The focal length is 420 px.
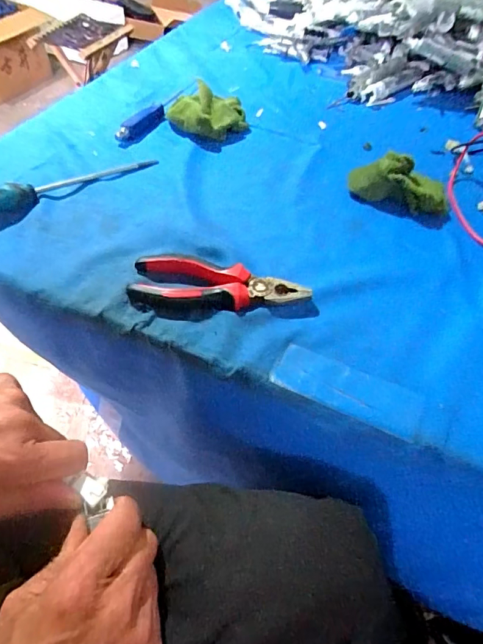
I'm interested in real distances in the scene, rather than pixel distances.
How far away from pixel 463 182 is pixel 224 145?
0.297 metres

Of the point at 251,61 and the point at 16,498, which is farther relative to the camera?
the point at 251,61

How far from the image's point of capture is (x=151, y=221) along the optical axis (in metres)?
0.439

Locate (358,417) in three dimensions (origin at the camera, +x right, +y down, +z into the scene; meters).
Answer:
(0.088, 0.072, 0.317)

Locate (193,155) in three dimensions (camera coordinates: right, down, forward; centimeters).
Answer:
(-5.9, -20.1, 51.2)

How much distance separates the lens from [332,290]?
1.288ft

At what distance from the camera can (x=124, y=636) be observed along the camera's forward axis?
232 millimetres

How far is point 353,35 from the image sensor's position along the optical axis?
0.694 meters

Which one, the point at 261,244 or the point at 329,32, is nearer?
the point at 261,244

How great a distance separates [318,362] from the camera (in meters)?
0.344

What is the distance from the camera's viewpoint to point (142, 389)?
0.427 meters

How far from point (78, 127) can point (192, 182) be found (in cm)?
19.0

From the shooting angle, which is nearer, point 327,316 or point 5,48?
point 327,316

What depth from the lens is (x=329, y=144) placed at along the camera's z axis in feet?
1.784

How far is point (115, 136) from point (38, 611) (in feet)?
1.583

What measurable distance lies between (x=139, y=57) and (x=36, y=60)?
149.1 centimetres

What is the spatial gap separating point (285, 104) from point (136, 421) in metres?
0.482

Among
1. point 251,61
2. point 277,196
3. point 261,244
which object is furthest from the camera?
point 251,61

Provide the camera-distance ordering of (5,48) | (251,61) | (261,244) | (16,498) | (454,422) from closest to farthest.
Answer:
(16,498) → (454,422) → (261,244) → (251,61) → (5,48)

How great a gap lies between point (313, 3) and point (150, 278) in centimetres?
56.0

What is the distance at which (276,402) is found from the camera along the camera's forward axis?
1.099 ft

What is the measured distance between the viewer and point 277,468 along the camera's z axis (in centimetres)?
37.9

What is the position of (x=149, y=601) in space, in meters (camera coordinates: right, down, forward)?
(-0.056, 0.171, 0.259)
